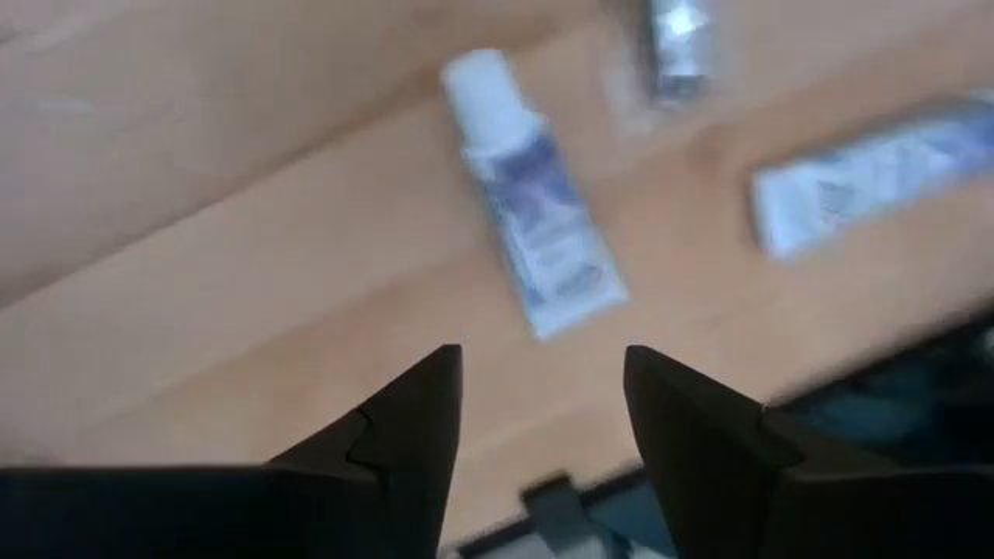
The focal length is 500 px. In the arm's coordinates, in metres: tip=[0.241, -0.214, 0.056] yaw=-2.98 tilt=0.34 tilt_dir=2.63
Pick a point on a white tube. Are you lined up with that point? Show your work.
White tube: pixel (531, 219)
Going straight down, the gripper lands at: (477, 238)
Gap right in the picture ≈ 0.015 m
Gap up in the picture ≈ 0.010 m
Picture right, in the arm's axes = (cos(yaw), sin(yaw)) = (cos(-2.98), sin(-2.98)) = (-0.987, -0.161)
Picture up, in the arm's axes = (-sin(yaw), cos(yaw)) = (0.161, -0.987)
Move = gap right × picture right + gap up × picture up = 0.015 × (-0.987, -0.161) + 0.010 × (0.161, -0.987) = (-0.013, -0.012) m
Target = tip + move = (0.241, -0.214) + (-0.013, -0.012) = (0.228, -0.226) m
Distance to move = √((-0.013)² + (-0.012)²) = 0.018 m
Lined up (within 0.02 m)? 0.018 < 0.02, so yes
